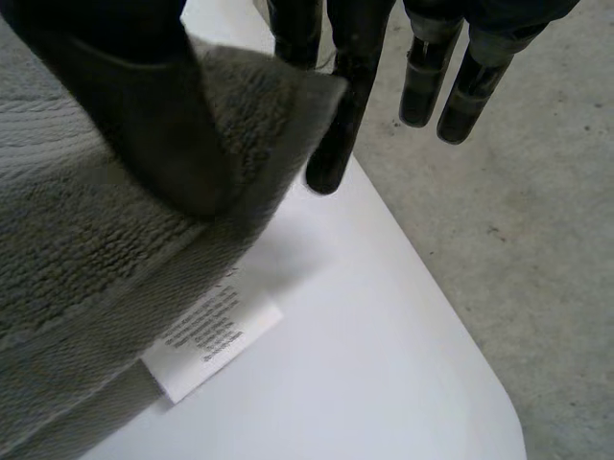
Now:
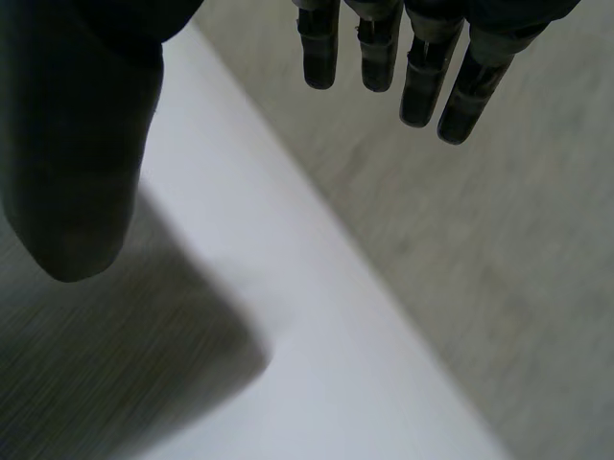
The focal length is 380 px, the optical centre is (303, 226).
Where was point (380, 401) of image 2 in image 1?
[340, 274]
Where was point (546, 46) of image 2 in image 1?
out of view
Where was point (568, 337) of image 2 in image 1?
[578, 238]
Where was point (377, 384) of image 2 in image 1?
[339, 258]
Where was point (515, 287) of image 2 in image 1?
[521, 179]
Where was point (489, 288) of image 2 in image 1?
[490, 181]
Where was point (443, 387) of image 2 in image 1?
[425, 291]
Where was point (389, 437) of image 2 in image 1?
[348, 314]
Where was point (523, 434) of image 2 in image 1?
[511, 351]
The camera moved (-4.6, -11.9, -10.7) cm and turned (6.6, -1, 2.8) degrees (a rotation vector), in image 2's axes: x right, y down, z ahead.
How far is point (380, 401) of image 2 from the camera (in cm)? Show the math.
Match in image 1: (340, 274)
Lens distortion: small
With the camera's turn undone = (340, 274) rotated by (-6.6, 1, -2.8) degrees = (351, 317)
Disparity in y = 317 - 401 = -84 px
Pixels from centre = 317 - 226 = 91 px
Depth = (focal length × move down - pixels from centre × move ahead) / disparity = (380 × (-11.9) - 91 × (-10.7)) / (-84) = (-4522 - (-973.7)) / (-84) = -3548.3 / (-84) = 42.2 cm
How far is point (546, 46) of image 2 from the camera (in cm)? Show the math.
Match in image 1: out of view, so can't triangulate
Depth by eye ≈ 57.1 cm
